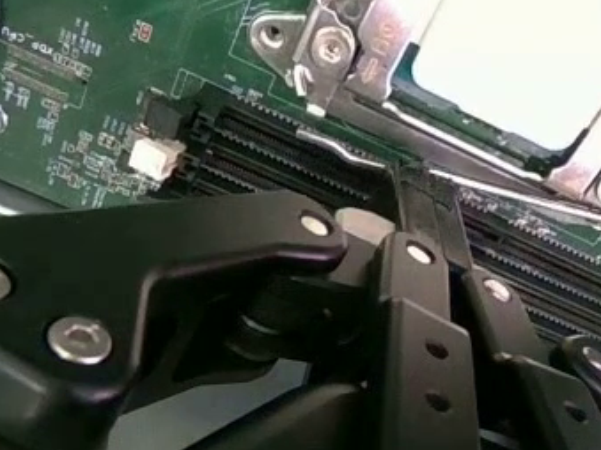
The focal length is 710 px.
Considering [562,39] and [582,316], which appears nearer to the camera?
[562,39]

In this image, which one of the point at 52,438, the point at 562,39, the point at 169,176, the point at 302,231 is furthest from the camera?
the point at 169,176

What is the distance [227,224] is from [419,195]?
0.052 metres

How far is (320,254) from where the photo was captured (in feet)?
0.362

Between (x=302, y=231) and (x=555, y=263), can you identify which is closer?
(x=302, y=231)

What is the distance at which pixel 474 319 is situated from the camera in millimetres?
114

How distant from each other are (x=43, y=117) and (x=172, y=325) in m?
0.090

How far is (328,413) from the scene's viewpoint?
8.4 cm

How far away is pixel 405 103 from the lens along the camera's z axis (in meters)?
0.152

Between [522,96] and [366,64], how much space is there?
33 mm

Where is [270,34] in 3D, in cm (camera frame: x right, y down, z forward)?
(-0.6, -4.0, 15.1)

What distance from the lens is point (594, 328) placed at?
0.574ft

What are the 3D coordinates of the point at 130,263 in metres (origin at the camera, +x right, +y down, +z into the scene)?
(-0.021, 0.005, 0.090)

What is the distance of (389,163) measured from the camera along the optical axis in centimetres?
15.9

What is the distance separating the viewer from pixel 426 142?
155mm

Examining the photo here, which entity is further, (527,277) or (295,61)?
(527,277)

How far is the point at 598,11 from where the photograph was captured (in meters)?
0.131

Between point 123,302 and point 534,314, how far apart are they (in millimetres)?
123

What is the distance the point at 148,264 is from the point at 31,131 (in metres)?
0.095

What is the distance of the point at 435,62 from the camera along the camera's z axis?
0.461 ft

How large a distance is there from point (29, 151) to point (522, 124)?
0.114m

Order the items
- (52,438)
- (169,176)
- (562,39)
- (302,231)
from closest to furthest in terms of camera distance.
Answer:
(52,438)
(302,231)
(562,39)
(169,176)

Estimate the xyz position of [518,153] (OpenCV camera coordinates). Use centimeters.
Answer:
(4.9, -1.6, 15.4)
